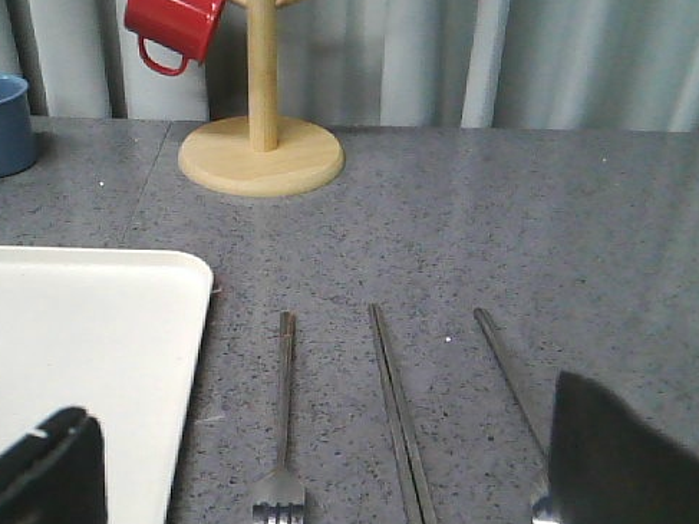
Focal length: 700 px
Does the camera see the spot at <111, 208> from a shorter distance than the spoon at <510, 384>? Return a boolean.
False
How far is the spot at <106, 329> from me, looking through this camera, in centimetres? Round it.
Maybe 43cm.
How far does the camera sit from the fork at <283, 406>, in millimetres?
I'd estimate 386mm.
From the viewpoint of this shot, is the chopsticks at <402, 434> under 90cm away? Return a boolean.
True
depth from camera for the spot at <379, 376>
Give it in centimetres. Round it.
Approximately 42cm.
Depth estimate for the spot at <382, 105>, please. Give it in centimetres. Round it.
Roughly 72cm from the viewpoint.
